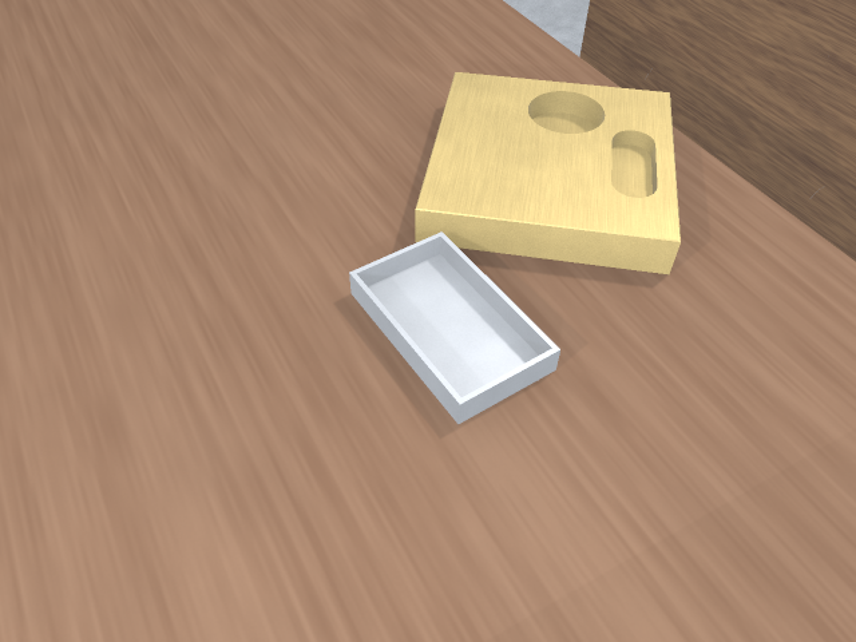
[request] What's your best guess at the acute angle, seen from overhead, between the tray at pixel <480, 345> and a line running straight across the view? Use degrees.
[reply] 56
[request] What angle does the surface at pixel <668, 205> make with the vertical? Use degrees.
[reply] 90
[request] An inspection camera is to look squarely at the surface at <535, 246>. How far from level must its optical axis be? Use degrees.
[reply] 0
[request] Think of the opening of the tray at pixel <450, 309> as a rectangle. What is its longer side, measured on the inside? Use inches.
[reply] 3
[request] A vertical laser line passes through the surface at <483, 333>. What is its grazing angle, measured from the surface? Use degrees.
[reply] 90
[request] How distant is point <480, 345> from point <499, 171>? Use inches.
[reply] 4
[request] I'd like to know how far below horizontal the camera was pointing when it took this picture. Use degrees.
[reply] 48
